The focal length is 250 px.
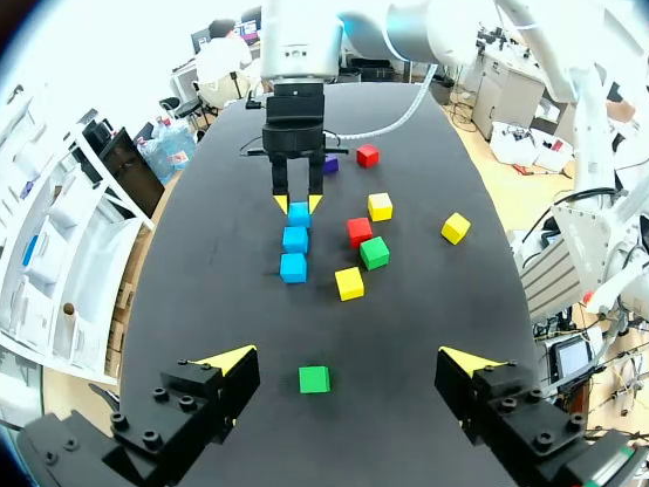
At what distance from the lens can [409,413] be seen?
231 mm

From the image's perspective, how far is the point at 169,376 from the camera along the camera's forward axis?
6.3 centimetres

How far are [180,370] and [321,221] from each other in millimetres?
343

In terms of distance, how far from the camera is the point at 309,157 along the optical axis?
31.2 centimetres

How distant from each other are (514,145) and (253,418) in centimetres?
213.6

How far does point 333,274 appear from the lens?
347 mm

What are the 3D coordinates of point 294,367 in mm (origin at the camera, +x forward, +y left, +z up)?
(284, 41, -156)

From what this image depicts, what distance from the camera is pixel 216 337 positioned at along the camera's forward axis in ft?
1.036

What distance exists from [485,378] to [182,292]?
42.5 centimetres

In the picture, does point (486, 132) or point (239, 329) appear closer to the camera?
point (239, 329)

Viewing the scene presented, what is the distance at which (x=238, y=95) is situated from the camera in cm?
167.5

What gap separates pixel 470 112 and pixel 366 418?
8.866 feet

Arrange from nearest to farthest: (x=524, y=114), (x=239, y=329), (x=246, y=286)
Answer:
1. (x=239, y=329)
2. (x=246, y=286)
3. (x=524, y=114)

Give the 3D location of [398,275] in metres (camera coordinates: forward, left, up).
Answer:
(0.331, -0.104, -0.045)

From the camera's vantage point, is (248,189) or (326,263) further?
(248,189)

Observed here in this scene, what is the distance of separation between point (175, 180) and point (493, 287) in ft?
7.468

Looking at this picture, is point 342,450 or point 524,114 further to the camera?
point 524,114

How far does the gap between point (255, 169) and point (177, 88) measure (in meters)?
2.790

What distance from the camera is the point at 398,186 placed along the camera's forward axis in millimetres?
421

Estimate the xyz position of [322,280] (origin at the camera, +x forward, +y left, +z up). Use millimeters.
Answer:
(344, 3, -52)

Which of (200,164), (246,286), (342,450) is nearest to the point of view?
(342,450)

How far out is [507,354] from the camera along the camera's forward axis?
242mm

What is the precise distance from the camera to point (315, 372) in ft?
0.830
